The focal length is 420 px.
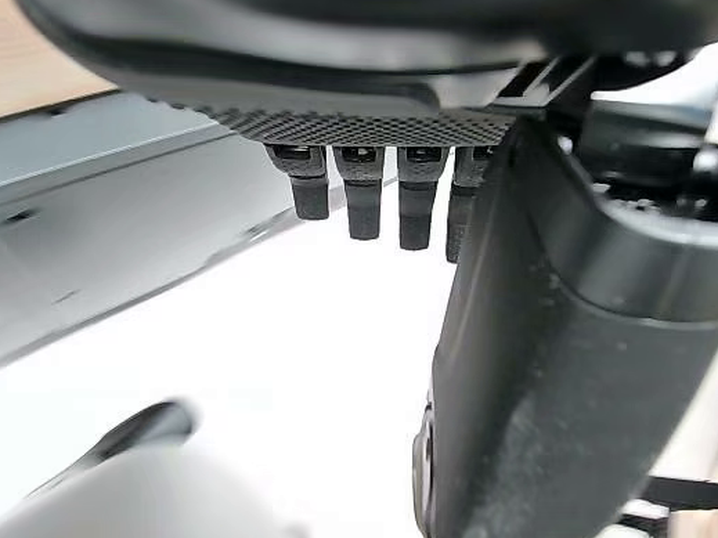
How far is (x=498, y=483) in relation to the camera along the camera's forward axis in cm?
7.3

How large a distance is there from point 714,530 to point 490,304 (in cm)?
50.2

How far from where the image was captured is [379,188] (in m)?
0.153

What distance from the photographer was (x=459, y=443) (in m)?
0.079

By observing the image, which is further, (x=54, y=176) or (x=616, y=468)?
(x=54, y=176)

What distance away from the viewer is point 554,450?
6.5 cm

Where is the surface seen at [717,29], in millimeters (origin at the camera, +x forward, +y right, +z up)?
(43, 38, 25)

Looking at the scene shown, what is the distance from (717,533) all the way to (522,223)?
0.509 m

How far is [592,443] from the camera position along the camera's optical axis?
0.203ft

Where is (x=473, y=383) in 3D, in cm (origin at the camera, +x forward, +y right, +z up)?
(7.2, 2.0, -2.0)

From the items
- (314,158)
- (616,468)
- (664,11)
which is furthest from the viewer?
(314,158)

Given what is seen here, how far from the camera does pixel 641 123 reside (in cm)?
5.1

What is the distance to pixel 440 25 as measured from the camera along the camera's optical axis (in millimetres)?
45

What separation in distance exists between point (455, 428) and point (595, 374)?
0.105 ft

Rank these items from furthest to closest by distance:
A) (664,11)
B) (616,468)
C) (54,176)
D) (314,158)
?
(54,176)
(314,158)
(616,468)
(664,11)

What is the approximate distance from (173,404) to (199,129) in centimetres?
40.6

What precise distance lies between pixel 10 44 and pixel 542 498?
19.0 cm

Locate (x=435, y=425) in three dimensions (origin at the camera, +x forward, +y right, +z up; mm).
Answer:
(89, 17, -33)

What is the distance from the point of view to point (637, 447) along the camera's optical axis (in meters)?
0.060

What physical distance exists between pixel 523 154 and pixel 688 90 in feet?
0.066

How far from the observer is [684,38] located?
0.044 metres

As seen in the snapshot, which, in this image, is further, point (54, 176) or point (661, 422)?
point (54, 176)

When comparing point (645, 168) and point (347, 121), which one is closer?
point (645, 168)
